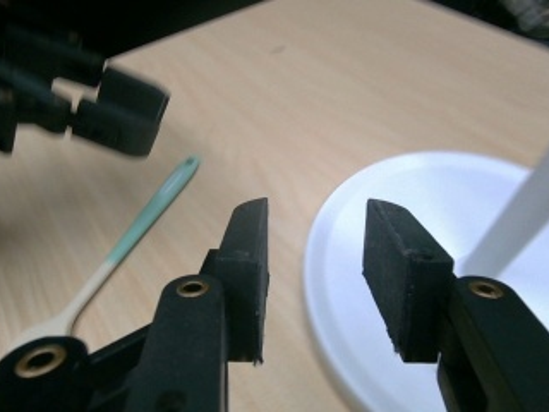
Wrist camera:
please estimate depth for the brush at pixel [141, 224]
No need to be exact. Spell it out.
Two hundred sixty-two millimetres

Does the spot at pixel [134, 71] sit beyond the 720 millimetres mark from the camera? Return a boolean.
False

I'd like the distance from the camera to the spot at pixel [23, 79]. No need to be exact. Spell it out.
One hundred seventy-seven millimetres

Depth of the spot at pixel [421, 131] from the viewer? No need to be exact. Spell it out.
Three hundred seventeen millimetres

